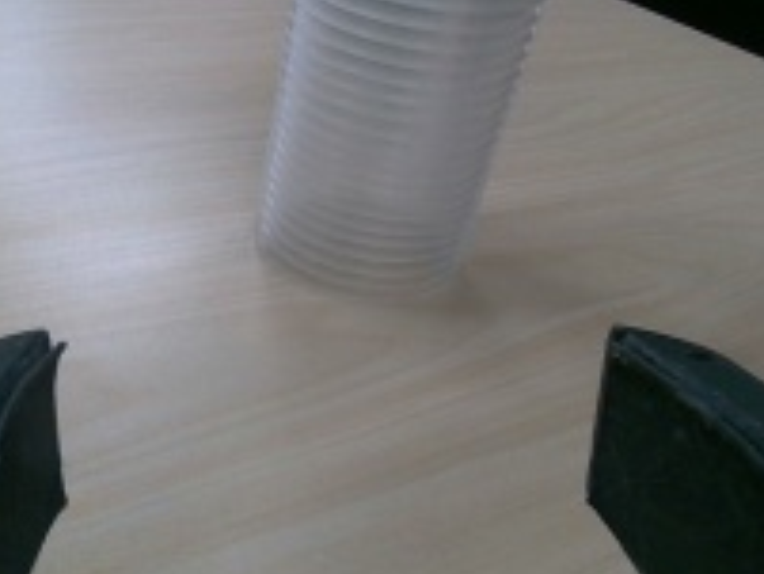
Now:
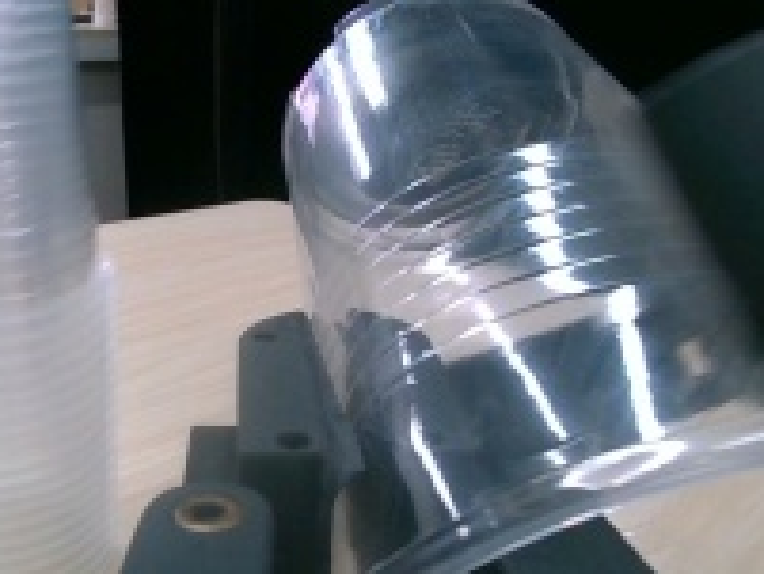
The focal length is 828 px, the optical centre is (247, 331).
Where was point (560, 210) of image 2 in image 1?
out of view
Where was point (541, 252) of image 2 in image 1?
out of view
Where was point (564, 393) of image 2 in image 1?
out of view
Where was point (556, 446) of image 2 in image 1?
out of view
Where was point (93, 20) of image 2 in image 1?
out of view
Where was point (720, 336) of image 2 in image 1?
out of view
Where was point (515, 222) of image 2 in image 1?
out of view
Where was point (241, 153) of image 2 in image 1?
out of view
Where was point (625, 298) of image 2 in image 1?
out of view
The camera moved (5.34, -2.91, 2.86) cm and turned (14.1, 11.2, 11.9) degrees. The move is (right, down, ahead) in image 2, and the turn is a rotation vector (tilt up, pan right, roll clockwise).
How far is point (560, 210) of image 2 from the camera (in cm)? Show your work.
Same point in image 1: out of view, so can't triangulate
Depth ≈ 8.5 cm
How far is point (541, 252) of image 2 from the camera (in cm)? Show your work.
Same point in image 1: out of view, so can't triangulate
Depth ≈ 8.3 cm
